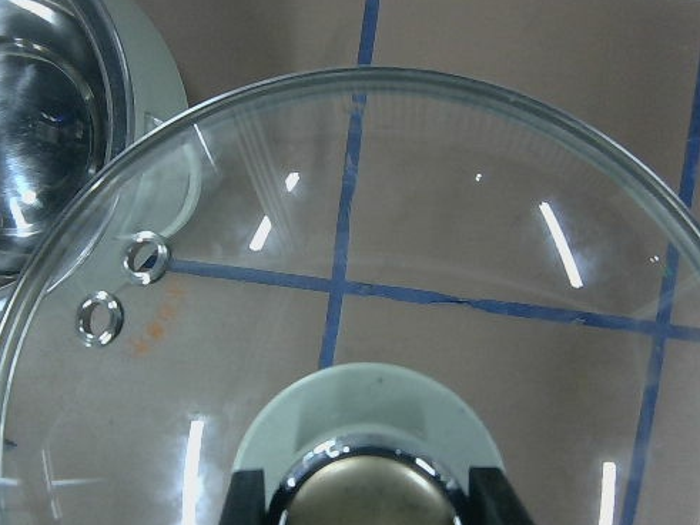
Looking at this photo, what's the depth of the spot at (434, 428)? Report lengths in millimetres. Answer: 164 millimetres
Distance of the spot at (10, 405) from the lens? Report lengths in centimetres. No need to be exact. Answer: 21 centimetres
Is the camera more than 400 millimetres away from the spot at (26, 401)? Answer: No
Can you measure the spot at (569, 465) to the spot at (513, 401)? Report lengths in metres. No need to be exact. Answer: 0.06 metres
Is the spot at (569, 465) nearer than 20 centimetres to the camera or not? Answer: No
